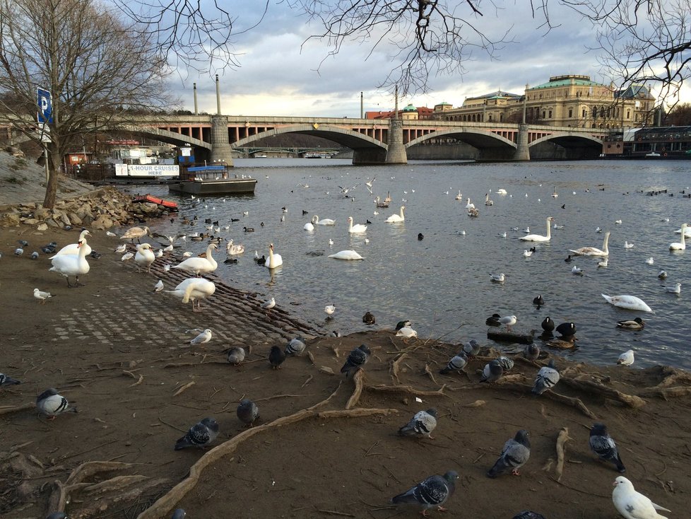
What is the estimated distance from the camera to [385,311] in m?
12.1

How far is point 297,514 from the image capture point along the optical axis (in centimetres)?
388

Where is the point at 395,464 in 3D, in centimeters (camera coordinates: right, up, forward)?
(47, -194, 461)

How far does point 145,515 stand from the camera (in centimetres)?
364

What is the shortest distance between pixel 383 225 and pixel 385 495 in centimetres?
2245

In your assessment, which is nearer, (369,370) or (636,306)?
(369,370)

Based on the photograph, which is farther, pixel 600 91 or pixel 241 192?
pixel 241 192

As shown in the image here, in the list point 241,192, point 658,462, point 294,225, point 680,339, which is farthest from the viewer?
point 241,192

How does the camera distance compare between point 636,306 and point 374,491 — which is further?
point 636,306

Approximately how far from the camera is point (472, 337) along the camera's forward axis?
34.1 ft

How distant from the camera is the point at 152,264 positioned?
1628 cm

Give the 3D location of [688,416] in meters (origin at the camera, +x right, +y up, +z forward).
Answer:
(4.28, -1.95, 6.10)

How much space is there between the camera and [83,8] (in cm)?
1631

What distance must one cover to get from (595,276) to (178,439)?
45.9 ft

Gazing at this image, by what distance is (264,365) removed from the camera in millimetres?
7215

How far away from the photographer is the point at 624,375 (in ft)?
25.5

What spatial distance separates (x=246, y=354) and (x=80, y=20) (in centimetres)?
1525

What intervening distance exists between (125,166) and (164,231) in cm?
3173

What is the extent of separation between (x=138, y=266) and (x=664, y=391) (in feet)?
46.5

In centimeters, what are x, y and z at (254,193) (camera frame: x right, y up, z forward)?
(-825, 600, 4447)

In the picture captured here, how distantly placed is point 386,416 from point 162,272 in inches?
447

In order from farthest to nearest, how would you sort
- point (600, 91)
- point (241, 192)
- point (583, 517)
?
point (241, 192) > point (600, 91) > point (583, 517)

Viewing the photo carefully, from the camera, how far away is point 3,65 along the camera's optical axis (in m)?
15.7
